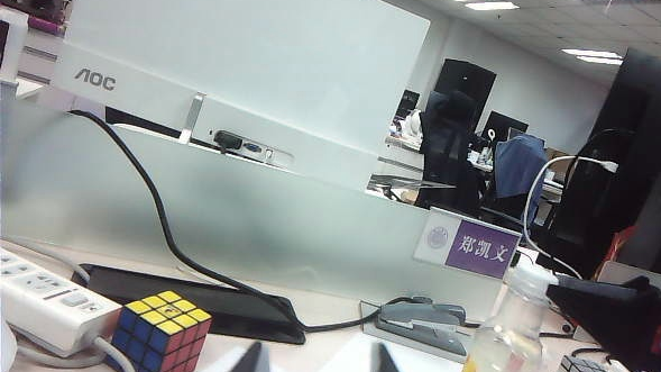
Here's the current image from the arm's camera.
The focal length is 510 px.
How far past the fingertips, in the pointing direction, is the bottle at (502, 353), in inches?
10 in.
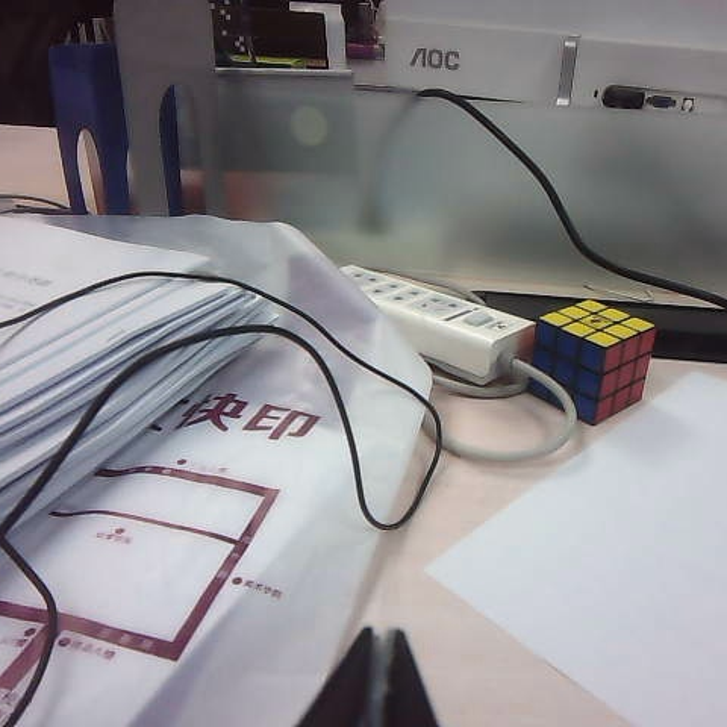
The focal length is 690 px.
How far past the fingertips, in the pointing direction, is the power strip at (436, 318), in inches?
15 in.
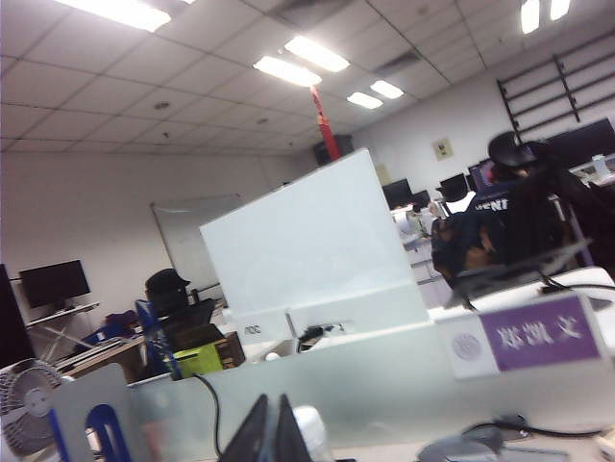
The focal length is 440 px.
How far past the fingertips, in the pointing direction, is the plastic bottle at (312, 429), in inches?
6 in.
